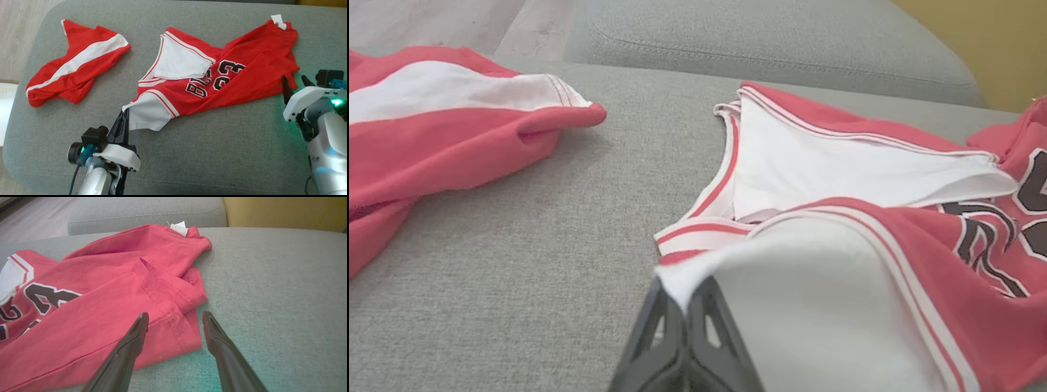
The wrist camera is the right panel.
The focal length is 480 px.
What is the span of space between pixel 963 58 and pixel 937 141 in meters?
0.56

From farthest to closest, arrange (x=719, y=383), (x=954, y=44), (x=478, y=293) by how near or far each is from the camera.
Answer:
(x=954, y=44) → (x=478, y=293) → (x=719, y=383)

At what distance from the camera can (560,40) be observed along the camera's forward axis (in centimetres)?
141.6

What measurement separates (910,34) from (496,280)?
0.70 meters

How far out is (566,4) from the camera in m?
1.70

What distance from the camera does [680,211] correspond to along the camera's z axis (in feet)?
0.78

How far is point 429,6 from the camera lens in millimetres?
1483

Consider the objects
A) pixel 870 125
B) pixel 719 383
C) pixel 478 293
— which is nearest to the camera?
pixel 719 383

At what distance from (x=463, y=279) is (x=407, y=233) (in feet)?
0.12

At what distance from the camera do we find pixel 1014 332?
0.580ft

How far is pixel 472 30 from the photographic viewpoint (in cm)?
138.7

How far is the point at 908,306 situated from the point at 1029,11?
693 millimetres

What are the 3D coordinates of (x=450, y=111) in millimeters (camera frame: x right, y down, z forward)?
(-113, -39, 219)

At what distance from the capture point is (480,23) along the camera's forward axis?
143.5 centimetres

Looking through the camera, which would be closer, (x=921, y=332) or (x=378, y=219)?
(x=921, y=332)

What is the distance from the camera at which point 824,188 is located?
258 mm

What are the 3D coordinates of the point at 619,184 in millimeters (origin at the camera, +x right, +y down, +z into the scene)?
(-40, -6, 248)

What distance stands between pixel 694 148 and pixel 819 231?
0.17 m

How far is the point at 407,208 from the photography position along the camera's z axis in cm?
19.9

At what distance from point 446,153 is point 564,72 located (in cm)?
18.9

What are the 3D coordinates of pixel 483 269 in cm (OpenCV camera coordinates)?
(-8.8, 3.0, 19.0)

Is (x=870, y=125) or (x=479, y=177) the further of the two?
(x=870, y=125)

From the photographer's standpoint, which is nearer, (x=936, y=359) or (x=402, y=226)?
(x=936, y=359)
